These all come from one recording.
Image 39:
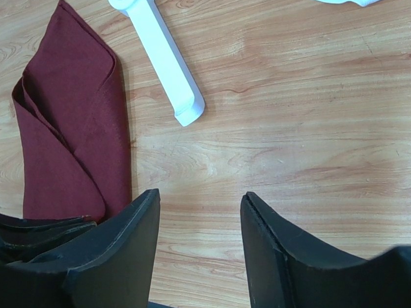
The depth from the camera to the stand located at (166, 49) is 13.7 in.
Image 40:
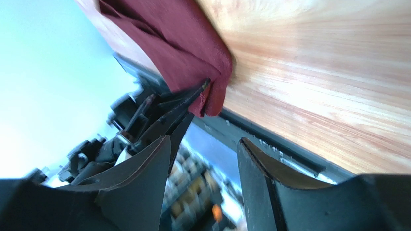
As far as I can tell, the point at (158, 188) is 4.3 in from the camera.
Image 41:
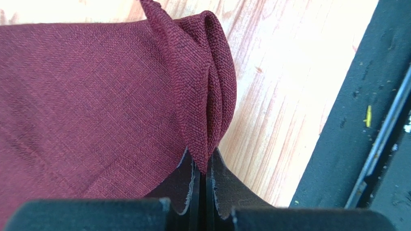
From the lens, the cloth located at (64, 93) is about 6.1 in away.
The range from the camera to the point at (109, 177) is 6.1 in.
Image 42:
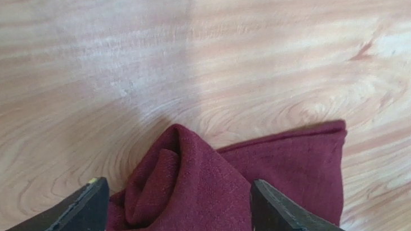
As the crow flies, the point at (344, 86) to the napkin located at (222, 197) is 5.2 in.
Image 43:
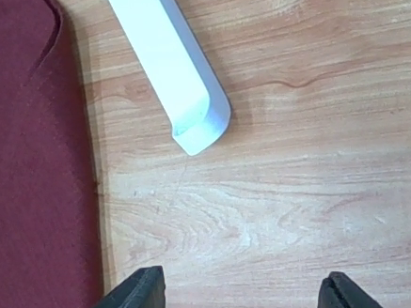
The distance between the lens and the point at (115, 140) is 15.5 in.
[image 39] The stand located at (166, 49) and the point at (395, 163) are 9.8 in apart.
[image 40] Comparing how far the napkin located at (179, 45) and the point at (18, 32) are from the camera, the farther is the point at (18, 32).
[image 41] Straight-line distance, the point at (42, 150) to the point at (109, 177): 1.8 in.
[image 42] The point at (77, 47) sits 6.5 in from the camera.
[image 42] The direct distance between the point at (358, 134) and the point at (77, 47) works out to 8.9 in.
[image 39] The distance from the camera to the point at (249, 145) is 12.8 in.
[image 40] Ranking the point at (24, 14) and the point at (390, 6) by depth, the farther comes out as the point at (24, 14).
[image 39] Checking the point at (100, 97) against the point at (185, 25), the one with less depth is the point at (185, 25).
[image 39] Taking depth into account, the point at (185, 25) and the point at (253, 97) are 4.7 in apart.
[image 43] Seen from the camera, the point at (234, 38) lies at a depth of 13.5 in.
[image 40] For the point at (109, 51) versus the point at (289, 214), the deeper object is the point at (109, 51).
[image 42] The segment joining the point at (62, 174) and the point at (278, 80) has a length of 5.6 in.
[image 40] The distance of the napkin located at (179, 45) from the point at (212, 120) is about 7.6 in.
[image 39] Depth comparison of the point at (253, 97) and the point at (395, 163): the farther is the point at (253, 97).
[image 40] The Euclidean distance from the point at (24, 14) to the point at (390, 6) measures 30.8 in.
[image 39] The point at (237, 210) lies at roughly 13.2 in from the camera.
